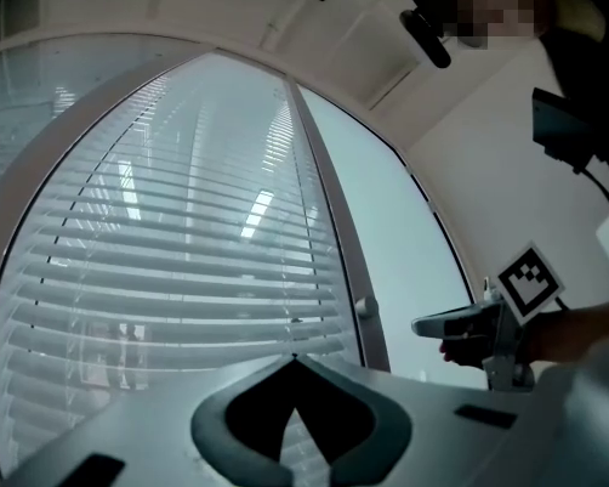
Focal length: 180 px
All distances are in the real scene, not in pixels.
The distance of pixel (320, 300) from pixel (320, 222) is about 12.5 cm.
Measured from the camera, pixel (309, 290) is 22.0 cm away.
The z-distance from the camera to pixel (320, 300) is 22.1 cm.
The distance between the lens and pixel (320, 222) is 29.0 cm.
